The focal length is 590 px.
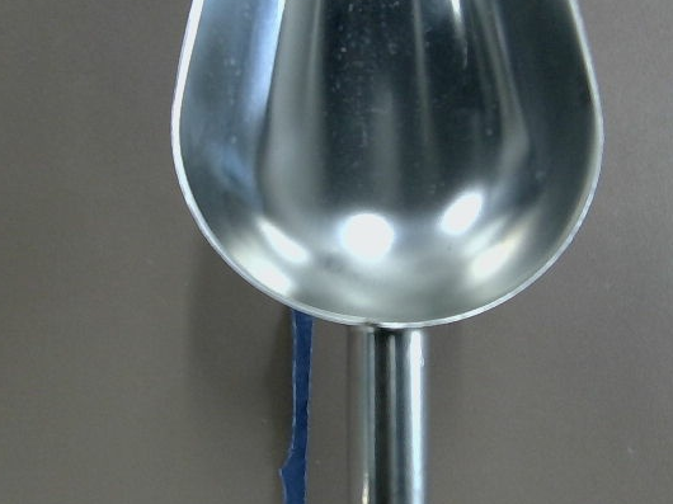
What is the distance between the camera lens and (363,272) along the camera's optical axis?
5.42 inches

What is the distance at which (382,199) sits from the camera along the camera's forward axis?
0.146 meters

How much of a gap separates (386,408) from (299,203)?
0.054 metres

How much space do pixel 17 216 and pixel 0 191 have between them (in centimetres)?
1.1

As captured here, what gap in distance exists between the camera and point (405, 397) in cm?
12.0

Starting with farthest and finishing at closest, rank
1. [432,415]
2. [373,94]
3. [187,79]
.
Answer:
[432,415], [373,94], [187,79]

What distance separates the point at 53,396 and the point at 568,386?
0.628 feet

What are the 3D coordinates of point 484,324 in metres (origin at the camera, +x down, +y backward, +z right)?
(0.027, -0.218, 0.055)

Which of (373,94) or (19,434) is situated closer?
(373,94)

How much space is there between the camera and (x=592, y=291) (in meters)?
0.219

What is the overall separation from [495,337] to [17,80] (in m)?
0.203

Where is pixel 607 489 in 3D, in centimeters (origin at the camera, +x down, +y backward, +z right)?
(8.8, -21.8, 10.1)

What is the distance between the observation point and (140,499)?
0.715ft

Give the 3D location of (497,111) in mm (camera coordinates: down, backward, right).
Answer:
(-36, -151, 41)

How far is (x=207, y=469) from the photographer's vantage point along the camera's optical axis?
0.218 metres

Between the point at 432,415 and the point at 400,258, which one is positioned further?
the point at 432,415

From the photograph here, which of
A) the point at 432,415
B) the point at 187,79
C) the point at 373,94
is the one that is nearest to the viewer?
the point at 187,79

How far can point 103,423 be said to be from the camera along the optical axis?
0.218 m

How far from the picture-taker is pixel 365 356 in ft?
0.399

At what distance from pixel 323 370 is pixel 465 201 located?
0.099 meters

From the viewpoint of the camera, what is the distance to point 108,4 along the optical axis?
0.721 feet

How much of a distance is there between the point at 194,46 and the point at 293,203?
42 mm

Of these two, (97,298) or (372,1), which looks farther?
(97,298)
